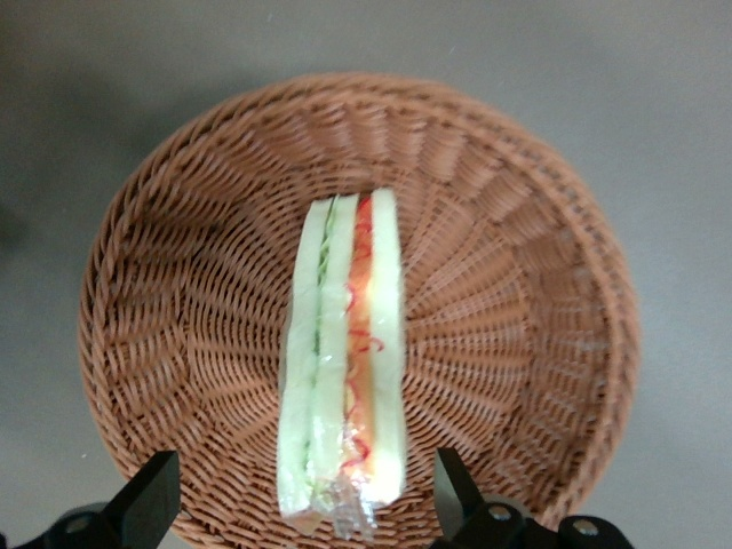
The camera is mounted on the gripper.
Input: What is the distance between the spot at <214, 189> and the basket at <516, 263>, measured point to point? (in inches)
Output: 6.8 inches
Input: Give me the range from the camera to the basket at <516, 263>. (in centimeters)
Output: 25.6 centimeters
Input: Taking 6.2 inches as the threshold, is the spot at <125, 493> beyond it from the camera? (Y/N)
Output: N
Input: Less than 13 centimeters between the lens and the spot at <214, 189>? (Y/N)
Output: N
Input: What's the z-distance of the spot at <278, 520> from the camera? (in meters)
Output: 0.271 meters
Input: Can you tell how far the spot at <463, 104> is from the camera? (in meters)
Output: 0.204 meters
